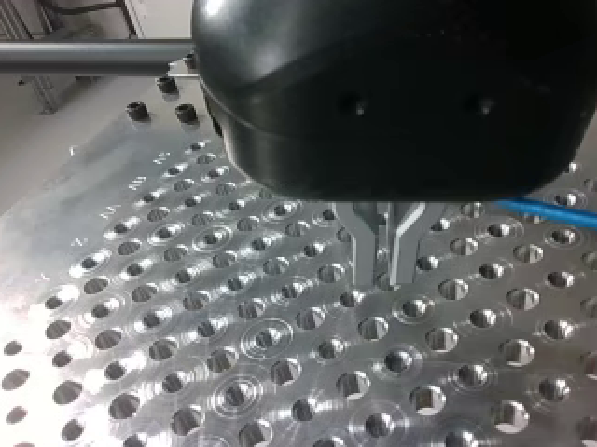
Guess how far point x=122, y=403 is from the lens. (Unit: centimeters) Number only.
16.2
I'm trying to figure out if point x=258, y=192 or point x=549, y=228 is closer to the camera. Which?
point x=549, y=228
What's the depth of point x=193, y=168 in this frame in centimeters? Number only.
25.5
distance from camera to point x=465, y=356 in centimeters? Number only.
15.1
Using depth, how far is point x=506, y=230 from point x=245, y=343 in centimeters? Number only.
9.4
Depth reading at point x=245, y=343 in centimeters? Number only.
17.0
If you measured straight from point x=549, y=228 to point x=122, y=403 with a ruler, what would you get in centimeters? Number only.
14.3
Give the depth of point x=506, y=230 relative to the camera. (Unit: centimeters) Number only.
18.7
